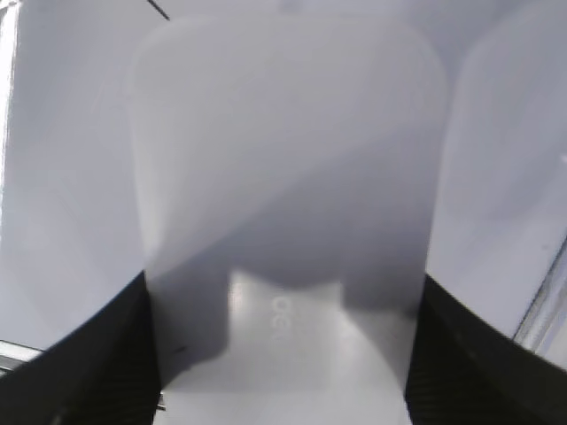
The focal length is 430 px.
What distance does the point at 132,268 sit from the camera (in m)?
0.228

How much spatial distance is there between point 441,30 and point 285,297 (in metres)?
0.140

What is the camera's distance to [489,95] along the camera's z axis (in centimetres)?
19.1

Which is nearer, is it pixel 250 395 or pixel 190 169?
pixel 190 169

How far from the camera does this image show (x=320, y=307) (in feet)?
0.339

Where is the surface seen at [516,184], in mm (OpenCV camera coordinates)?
(108, -5, 204)

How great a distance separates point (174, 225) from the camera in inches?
3.76

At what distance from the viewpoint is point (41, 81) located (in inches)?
7.75

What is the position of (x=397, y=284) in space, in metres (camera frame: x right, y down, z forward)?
(0.026, 0.021, 0.103)

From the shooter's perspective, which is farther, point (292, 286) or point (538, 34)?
point (538, 34)

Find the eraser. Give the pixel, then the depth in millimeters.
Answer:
(283, 176), 91 millimeters

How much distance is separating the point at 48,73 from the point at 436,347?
0.194m

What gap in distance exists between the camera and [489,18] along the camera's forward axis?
0.182 m

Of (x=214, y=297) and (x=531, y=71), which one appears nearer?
(x=214, y=297)

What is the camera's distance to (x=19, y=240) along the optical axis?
224 mm

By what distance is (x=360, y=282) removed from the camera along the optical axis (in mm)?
101

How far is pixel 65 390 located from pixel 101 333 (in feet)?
0.058

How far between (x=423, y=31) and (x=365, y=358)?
138mm
